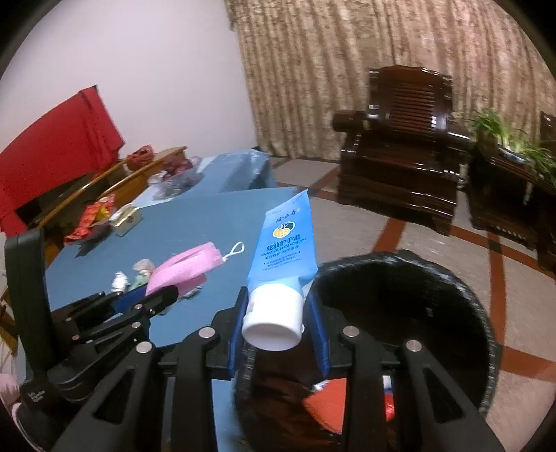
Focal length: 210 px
- How far into the scene is the spot at [227, 142], counting from the camera, in centimetres? No need to be exact.
- It's about 227 cm away.
- Nearer to camera: the spot at [194, 106], or the spot at [137, 118]?
- The spot at [137, 118], by the look of it.
- Compute the depth of the spot at [399, 192] in camera coordinates. I need it in centimetres. No need to be exact.
- Roughly 107 cm from the viewpoint.
- From where this photo was taken, how far away is the spot at [266, 394], in centimetres? No need to be exact.
- Roughly 22 cm from the viewpoint.
- Depth reading at the spot at [221, 105], in centimetres? No need to be exact.
- 203 cm or so.
